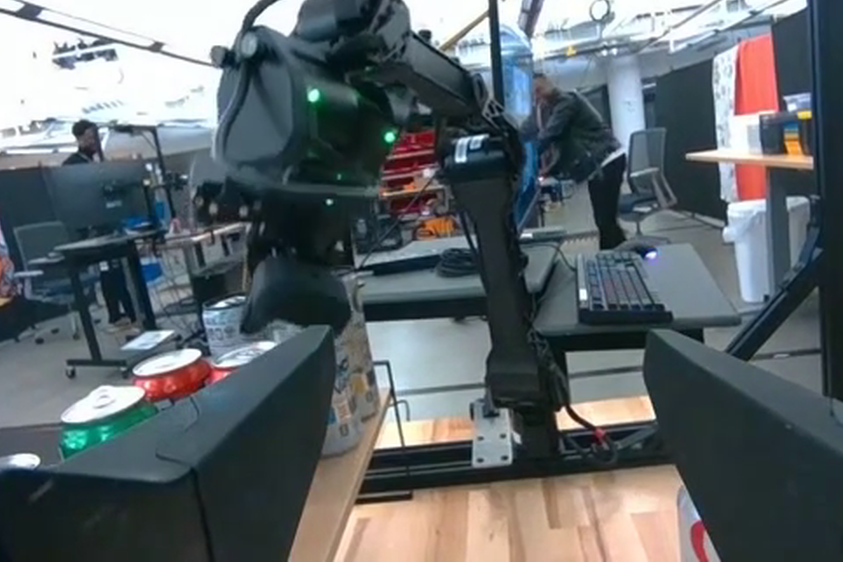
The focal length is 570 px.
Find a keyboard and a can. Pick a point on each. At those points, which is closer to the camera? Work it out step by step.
Keyboard: pixel (618, 297), depth ≈ 103.9 cm
Can: pixel (114, 407), depth ≈ 39.0 cm
Comparison: 39.0 < 103.9
Closer: can
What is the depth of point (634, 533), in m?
0.568
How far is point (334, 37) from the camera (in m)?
0.364
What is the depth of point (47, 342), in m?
4.773
